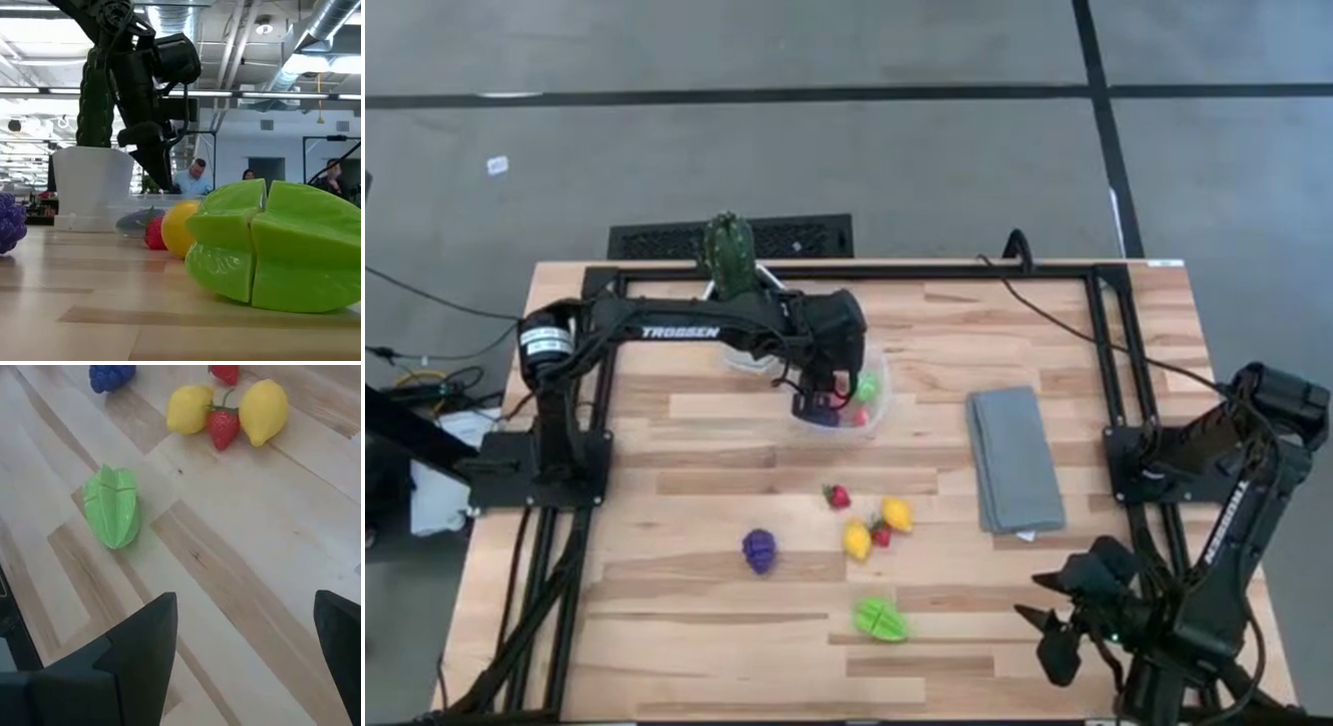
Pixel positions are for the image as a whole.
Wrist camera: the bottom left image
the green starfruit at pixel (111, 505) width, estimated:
5 centimeters.
